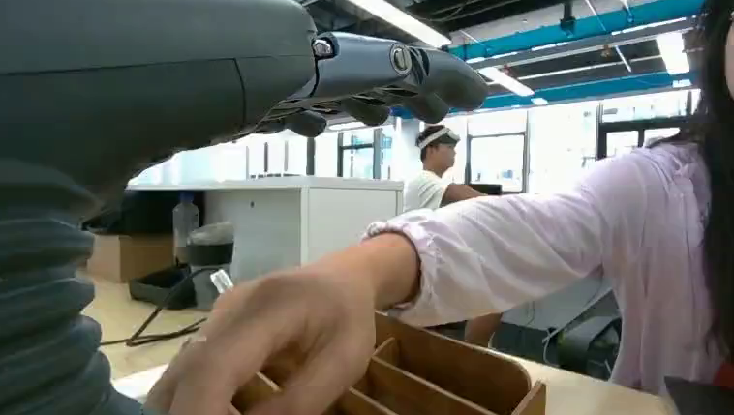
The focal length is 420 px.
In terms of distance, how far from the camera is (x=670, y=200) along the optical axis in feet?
1.53

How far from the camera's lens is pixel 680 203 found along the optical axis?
464 mm

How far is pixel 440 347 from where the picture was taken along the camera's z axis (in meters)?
0.27

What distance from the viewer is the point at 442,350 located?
0.27 m

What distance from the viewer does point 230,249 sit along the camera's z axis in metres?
0.85

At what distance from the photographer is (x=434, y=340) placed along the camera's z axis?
10.67 inches
